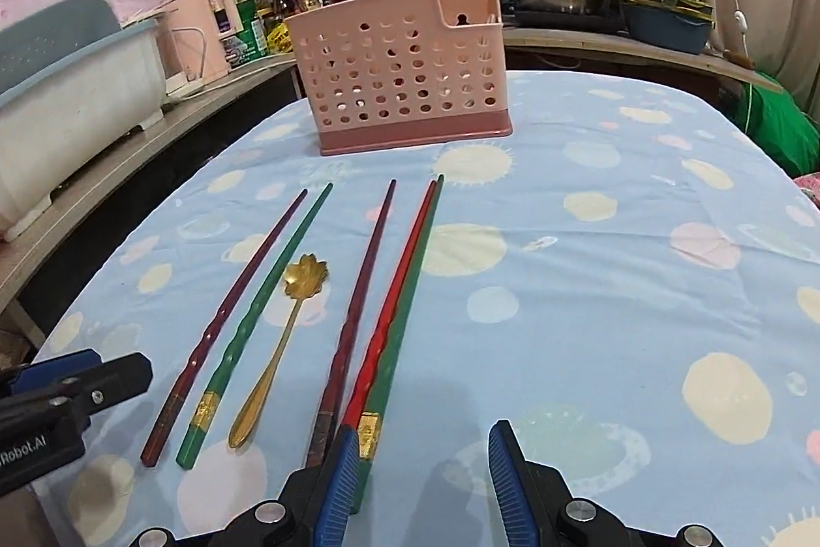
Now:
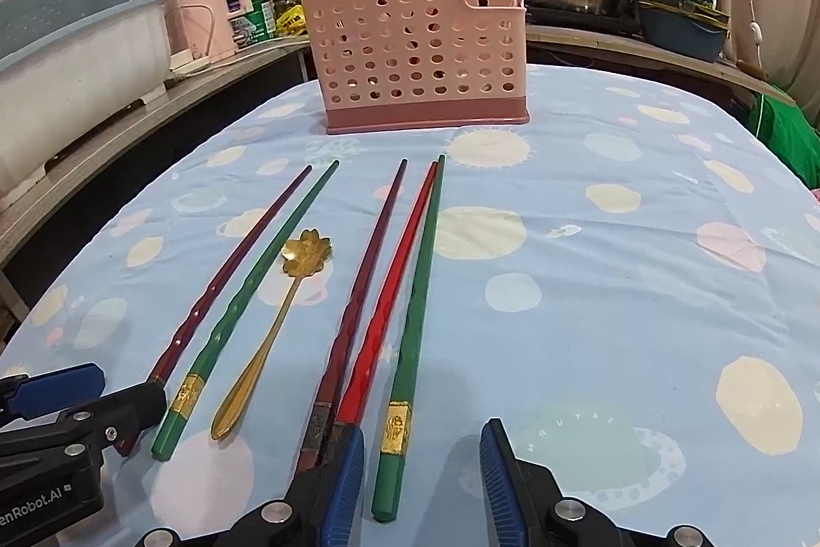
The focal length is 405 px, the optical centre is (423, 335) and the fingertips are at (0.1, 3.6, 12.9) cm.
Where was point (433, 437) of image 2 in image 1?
[421, 441]
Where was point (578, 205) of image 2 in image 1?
[556, 216]
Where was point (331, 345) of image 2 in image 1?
[331, 361]
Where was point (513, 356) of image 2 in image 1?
[492, 364]
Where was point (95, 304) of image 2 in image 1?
[111, 330]
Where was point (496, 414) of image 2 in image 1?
[501, 416]
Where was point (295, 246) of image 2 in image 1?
[294, 270]
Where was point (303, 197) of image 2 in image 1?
[301, 221]
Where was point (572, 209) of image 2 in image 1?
[550, 220]
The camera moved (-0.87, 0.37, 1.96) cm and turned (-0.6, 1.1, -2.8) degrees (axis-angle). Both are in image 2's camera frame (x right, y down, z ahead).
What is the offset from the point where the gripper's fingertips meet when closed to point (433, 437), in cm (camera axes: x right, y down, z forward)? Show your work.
In image 1: (421, 441)
Lens distortion: small
With the camera's turn undone = (421, 441) rotated by (0.6, -1.1, 2.8) degrees = (408, 436)
Shift in x = 408 - 433 = -25 px
Pixels from centre = 408 - 423 = -15 px
Depth = (focal length * move right - pixels from centre * move ahead) / shift = (405 * (-0.87) - (-15) * 1.96) / (-25) = (-352.35 - (-29.4)) / (-25) = -322.95 / (-25) = 12.9 cm
Right of the camera = (x - centre x) * depth / focal length = (433 - 423) * 12.9 / 405 = 0.3 cm
Down from the camera = (y - centre y) * depth / focal length = (437 - 335) * 12.9 / 405 = 3.2 cm
Offset = (right, down, depth) - fingertips = (0.3, 3.2, 12.9) - (0.1, 3.6, 12.9) = (0.2, -0.4, 0.0) cm
Between the fingers? yes
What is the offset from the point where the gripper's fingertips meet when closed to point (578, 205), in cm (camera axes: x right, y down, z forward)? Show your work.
In image 1: (556, 216)
Lens distortion: too large to triangulate
Depth: about 21.2 cm
Right of the camera: about 8.9 cm
Down from the camera: about -7.4 cm
Offset = (right, down, depth) - fingertips = (8.9, -7.4, 21.2) - (0.1, 3.6, 12.9) = (8.8, -11.0, 8.3) cm
Between the fingers? no
